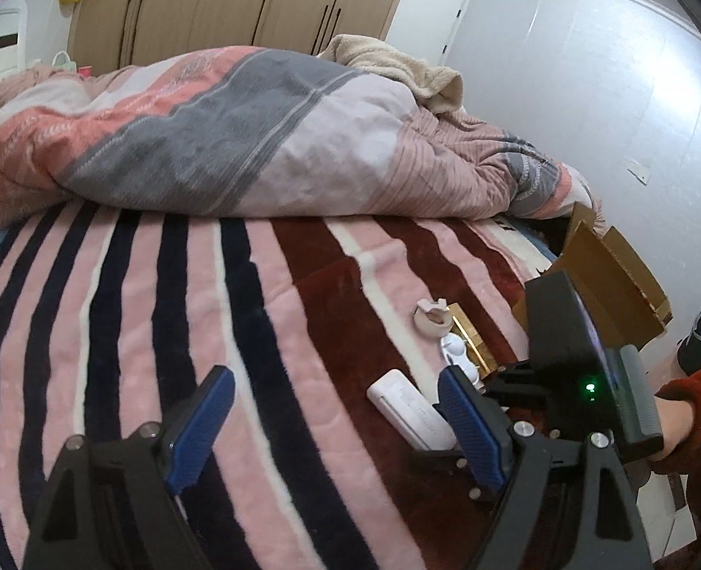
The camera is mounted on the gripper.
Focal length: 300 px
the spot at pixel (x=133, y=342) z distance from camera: 19.4 centimetres
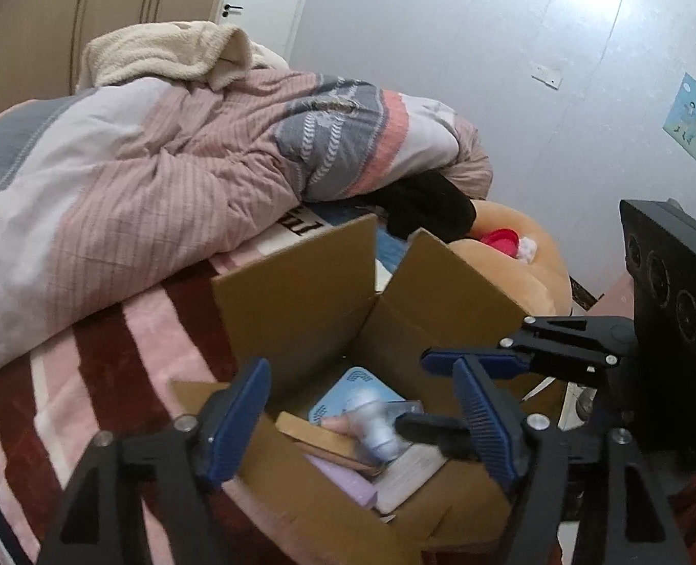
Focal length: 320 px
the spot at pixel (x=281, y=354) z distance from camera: 21.0 centimetres
